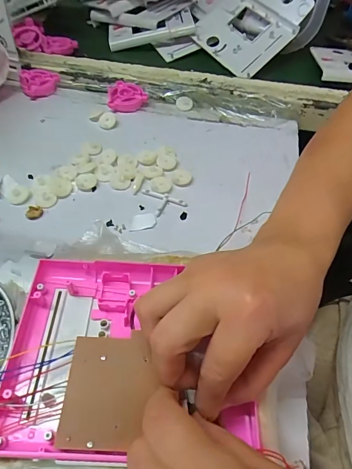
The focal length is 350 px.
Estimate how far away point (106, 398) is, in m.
0.22
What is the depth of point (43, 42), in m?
0.55
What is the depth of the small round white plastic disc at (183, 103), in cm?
49.1
